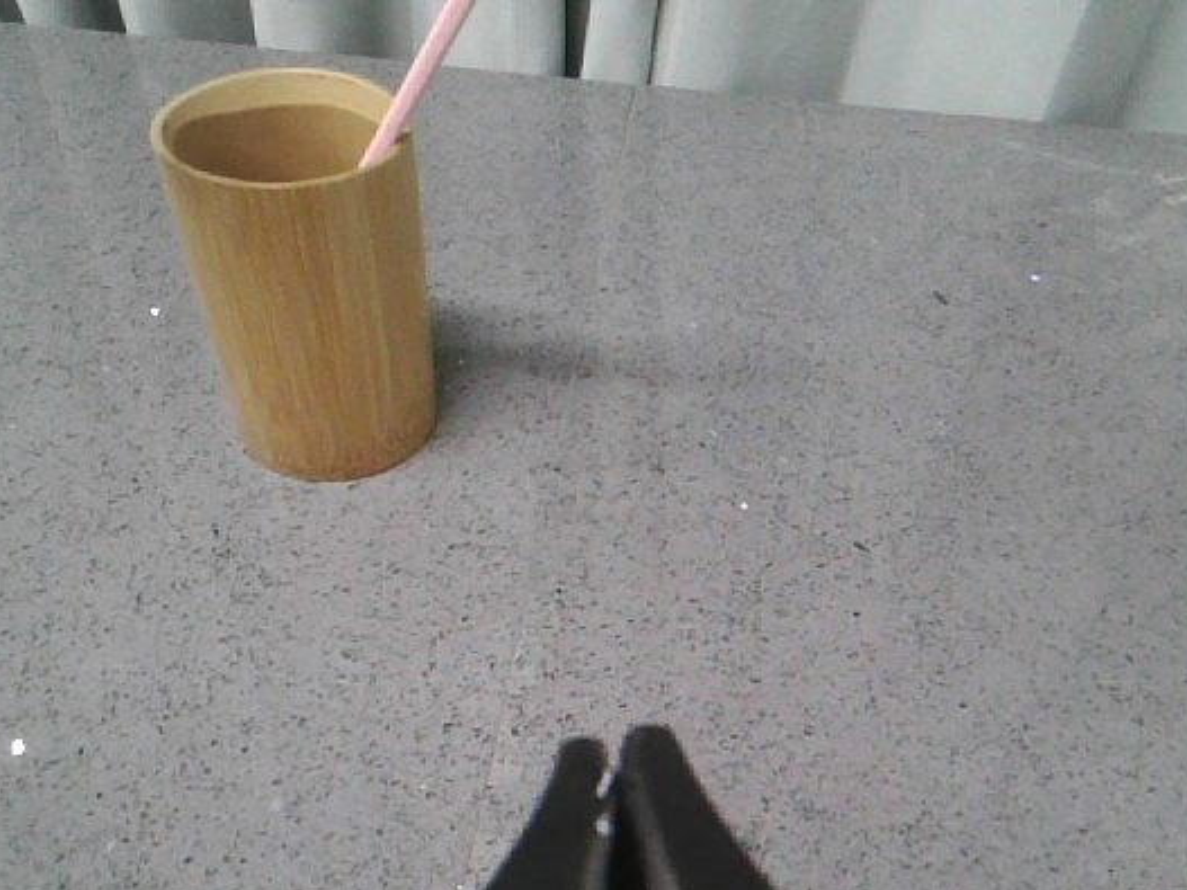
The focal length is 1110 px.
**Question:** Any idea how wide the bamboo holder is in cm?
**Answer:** 7.8 cm

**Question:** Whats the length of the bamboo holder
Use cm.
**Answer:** 14.7 cm

